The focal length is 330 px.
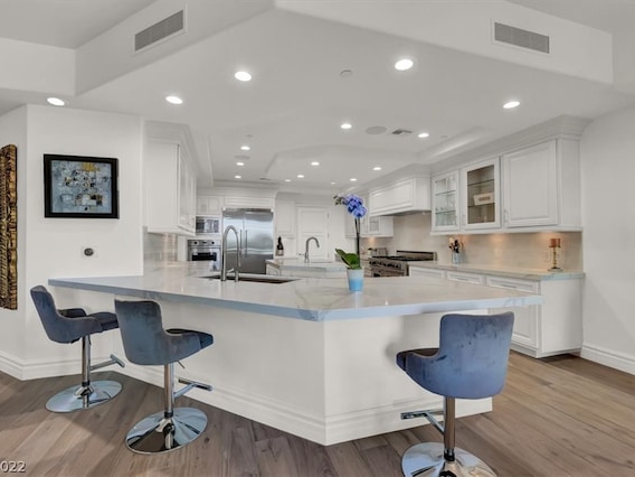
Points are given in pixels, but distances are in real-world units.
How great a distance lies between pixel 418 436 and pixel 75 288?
2782 millimetres

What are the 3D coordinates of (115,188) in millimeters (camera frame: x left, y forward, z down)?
(1809, 2952, -447)

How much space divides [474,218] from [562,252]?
1.04 m

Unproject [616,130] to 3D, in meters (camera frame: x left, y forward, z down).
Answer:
(-2.82, 3.15, -1.02)

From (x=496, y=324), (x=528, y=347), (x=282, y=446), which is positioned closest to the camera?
(x=496, y=324)

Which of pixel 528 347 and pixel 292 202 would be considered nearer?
pixel 528 347

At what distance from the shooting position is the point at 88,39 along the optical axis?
2.48 m

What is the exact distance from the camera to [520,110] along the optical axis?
3021mm

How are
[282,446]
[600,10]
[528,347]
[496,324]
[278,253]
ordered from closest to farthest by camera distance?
[496,324] < [282,446] < [600,10] < [528,347] < [278,253]

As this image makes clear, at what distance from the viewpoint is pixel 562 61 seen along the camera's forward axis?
2.33 m

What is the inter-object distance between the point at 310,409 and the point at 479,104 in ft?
9.01

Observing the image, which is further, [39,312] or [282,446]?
[39,312]

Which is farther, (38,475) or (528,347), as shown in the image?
(528,347)

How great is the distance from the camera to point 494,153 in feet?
13.3

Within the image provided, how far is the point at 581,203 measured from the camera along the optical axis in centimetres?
344

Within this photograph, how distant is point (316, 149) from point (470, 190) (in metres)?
2.14

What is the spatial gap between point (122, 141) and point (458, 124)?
331cm

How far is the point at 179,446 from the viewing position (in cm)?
187

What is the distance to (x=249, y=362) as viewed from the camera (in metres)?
2.19

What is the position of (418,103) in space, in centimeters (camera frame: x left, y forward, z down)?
(-85, 281, -114)

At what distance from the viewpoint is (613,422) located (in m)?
2.17

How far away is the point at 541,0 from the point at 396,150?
2457mm

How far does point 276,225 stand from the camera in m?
7.40
